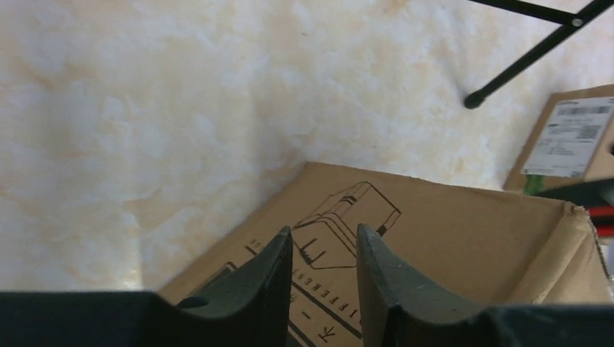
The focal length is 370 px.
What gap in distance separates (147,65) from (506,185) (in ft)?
1.49

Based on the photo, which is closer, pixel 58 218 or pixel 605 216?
pixel 605 216

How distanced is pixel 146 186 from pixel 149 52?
10.1 centimetres

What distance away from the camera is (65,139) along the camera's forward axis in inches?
10.41

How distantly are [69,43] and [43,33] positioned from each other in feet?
0.05

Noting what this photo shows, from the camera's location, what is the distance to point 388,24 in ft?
1.26

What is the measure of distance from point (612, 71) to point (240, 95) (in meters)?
0.67

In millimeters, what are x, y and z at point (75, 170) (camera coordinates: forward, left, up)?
(268, 164, 2)

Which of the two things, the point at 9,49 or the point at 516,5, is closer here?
the point at 9,49

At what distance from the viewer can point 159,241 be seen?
29.7cm

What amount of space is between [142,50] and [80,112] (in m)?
0.06

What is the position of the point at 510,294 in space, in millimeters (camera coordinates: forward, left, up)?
(138, -80, -47)

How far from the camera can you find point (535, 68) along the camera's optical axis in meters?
0.51

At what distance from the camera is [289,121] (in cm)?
34.1

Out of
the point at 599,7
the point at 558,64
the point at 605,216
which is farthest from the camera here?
the point at 558,64

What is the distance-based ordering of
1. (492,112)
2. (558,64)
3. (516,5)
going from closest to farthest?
(516,5) < (492,112) < (558,64)

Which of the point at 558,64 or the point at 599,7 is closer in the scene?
the point at 599,7

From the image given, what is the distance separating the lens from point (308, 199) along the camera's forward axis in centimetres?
29.2

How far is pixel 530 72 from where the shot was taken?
0.50 meters

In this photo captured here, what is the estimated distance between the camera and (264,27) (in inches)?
12.77

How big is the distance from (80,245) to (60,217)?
0.02m

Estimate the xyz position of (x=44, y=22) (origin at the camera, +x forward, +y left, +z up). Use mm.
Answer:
(255, 174, 100)

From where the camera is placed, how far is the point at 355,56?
368 mm
